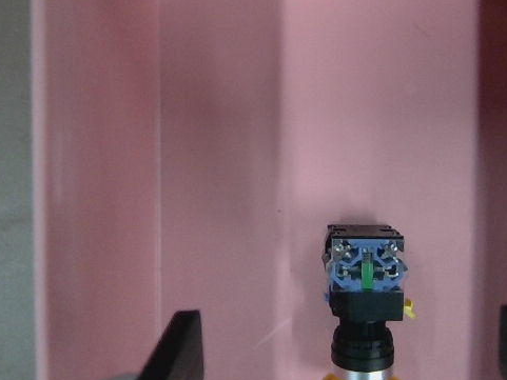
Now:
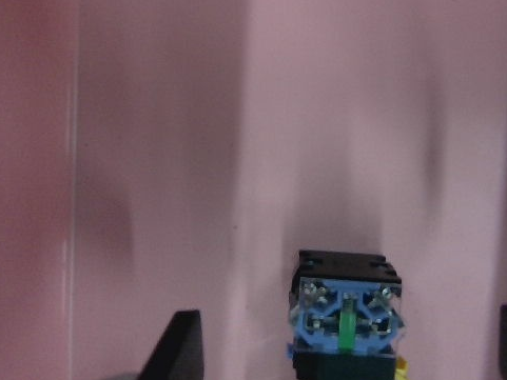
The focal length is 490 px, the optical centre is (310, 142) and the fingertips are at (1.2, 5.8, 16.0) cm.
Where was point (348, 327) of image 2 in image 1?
[368, 273]
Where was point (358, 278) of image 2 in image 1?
[373, 237]
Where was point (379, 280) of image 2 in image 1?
[388, 237]
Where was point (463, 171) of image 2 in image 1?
[443, 160]
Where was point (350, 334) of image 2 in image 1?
[369, 278]
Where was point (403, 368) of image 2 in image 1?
[409, 306]
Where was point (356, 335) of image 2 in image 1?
[374, 278]
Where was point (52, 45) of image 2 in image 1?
[145, 86]
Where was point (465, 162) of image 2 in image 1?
[444, 153]
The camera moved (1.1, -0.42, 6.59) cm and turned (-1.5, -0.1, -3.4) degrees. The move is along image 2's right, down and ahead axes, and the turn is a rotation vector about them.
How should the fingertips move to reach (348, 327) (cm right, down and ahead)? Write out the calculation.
Match in image 1: (368, 273)
Lens distortion: small
Corrected for the turn = (368, 273) rotated by (1.5, 0.1, 3.4) degrees = (361, 263)
Shift in y = 263 - 327 = -64 px
Pixels from centre = 263 - 142 = 121 px
Depth = (focal length * move down - pixels from centre * move ahead) / shift = (490 * (-0.42) - 121 * 6.59) / (-64) = (-205.8 - 797.39) / (-64) = -1003.19 / (-64) = 15.7 cm
Right of the camera = (x - centre x) * depth / focal length = (348 - 310) * 15.7 / 490 = 1.2 cm
Down from the camera = (y - centre y) * depth / focal length = (327 - 142) * 15.7 / 490 = 5.9 cm
Offset = (right, down, depth) - fingertips = (1.2, 5.9, 15.7) - (1.2, 5.8, 16.0) = (0.0, 0.1, -0.3) cm
Would closing now pinch that exact spot? yes
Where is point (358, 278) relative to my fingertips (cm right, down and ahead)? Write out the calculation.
Match in image 1: (373, 237)
Lens distortion: small
Corrected for the turn = (373, 237) rotated by (1.5, 0.1, 3.4) degrees = (368, 227)
Shift in y = 227 - 278 = -51 px
Pixels from centre = 227 - 142 = 85 px
Depth = (focal length * move down - pixels from centre * move ahead) / shift = (490 * (-0.42) - 85 * 6.59) / (-51) = (-205.8 - 560.15) / (-51) = -765.95 / (-51) = 15.0 cm
Right of the camera = (x - centre x) * depth / focal length = (358 - 310) * 15.0 / 490 = 1.5 cm
Down from the camera = (y - centre y) * depth / focal length = (278 - 142) * 15.0 / 490 = 4.2 cm
Offset = (right, down, depth) - fingertips = (1.5, 4.2, 15.0) - (1.2, 5.8, 16.0) = (0.3, -1.6, -1.0) cm
Would closing now pinch that exact spot? maybe
